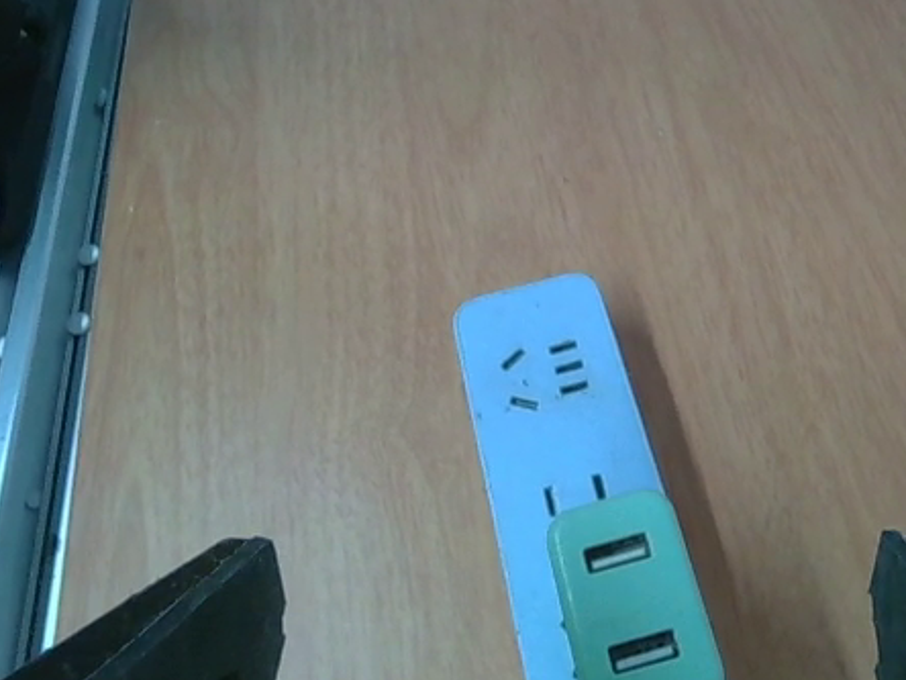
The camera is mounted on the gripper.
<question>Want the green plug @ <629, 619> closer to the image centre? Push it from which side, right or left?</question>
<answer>Right.</answer>
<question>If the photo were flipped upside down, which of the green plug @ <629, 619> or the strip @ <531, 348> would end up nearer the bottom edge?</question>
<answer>The strip.</answer>
